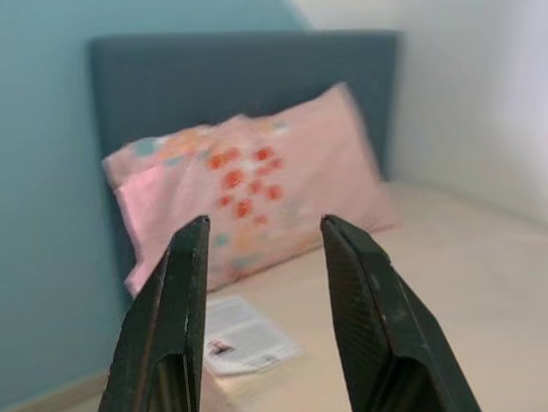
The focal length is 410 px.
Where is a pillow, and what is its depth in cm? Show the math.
Pixel: (263, 176)
Edges: (225, 121), (266, 267)
Size in the image = sqrt((266 - 225)^2 + (267 - 121)^2) = 152 px
Physical size ≈ 32.8 cm
Depth = focal length * physical size / size in the image = 410 * 32.8 / 152 = 88.5 cm
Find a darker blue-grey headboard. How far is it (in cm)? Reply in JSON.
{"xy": [165, 83], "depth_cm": 88.0}
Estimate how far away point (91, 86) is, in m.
0.84
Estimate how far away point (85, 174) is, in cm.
93.5
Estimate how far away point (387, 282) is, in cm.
8.0
